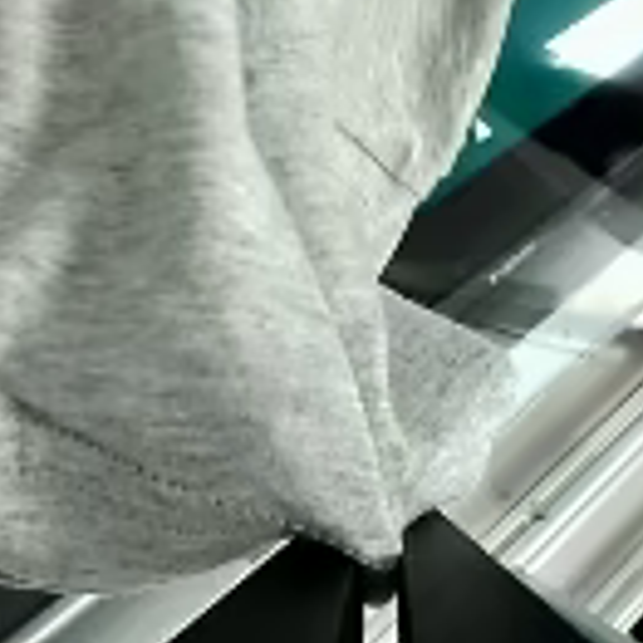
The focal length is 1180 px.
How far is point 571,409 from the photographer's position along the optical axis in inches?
20.73

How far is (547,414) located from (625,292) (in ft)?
0.21

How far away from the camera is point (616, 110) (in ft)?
1.51

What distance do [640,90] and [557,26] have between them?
0.245 feet

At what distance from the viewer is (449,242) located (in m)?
0.42

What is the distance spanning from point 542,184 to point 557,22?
0.06 metres

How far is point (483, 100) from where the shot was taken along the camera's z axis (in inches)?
15.63

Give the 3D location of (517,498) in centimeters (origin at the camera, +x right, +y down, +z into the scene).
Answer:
(8.6, 7.8, 51.5)

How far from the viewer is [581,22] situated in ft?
1.38

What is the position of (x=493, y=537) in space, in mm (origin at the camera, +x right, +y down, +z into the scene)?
(74, 93, 505)

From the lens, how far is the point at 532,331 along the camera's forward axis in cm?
47.4

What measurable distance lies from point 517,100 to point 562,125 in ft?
0.11

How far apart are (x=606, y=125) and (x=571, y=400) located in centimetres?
12.9

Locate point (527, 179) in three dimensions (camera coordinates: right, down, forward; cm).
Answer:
(7.6, -5.3, 43.6)

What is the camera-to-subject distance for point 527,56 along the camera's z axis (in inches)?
15.95

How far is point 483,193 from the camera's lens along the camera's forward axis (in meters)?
0.42

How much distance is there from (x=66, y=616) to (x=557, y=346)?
0.24 m

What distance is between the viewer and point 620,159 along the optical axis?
0.48 metres
